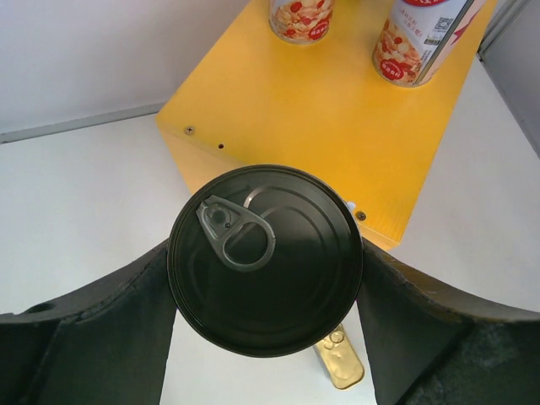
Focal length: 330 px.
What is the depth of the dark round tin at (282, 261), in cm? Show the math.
Physical span ≈ 7.2 cm
Edge pixels: (168, 261), (361, 261)
Apparent span = 361 − 168 = 193 px
Depth = focal length × physical span ÷ apparent span = 330 × 7.2 ÷ 193 = 12.3 cm
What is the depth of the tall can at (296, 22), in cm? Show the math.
Physical span ≈ 5.8 cm
Edge pixels: (270, 22), (329, 22)
Apparent span = 329 − 270 = 59 px
Depth = focal length × physical span ÷ apparent span = 330 × 5.8 ÷ 59 = 32.4 cm
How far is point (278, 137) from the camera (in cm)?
29.5
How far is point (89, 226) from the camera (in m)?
0.62
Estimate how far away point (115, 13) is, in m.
0.51
